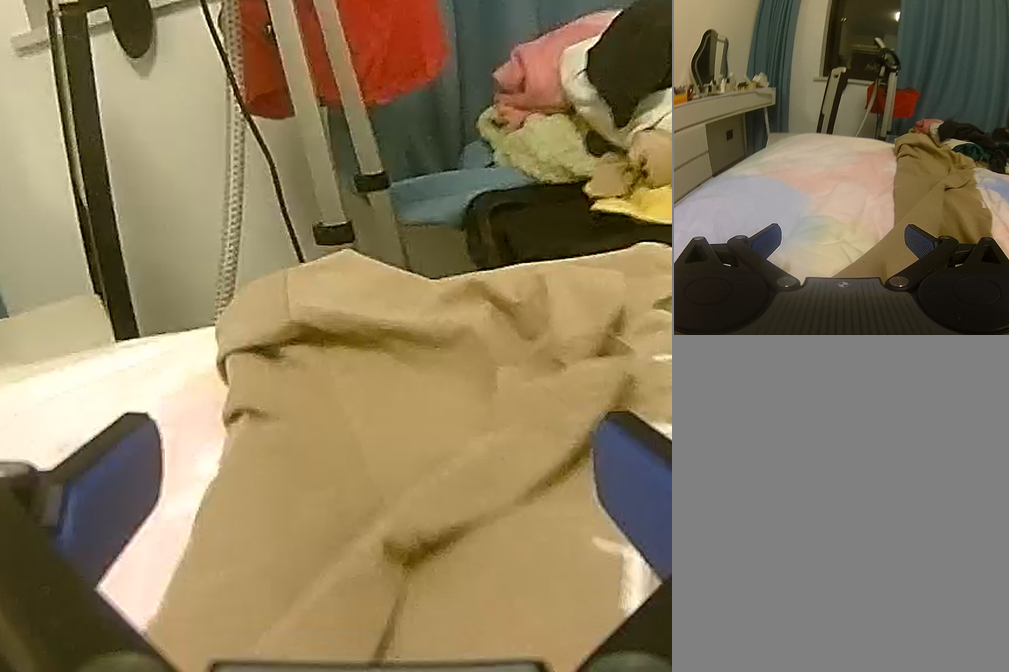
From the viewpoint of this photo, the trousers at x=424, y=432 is 0.415 m away.
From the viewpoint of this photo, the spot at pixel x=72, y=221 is 1.786 m away.
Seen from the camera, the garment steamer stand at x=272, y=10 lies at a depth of 0.966 m.
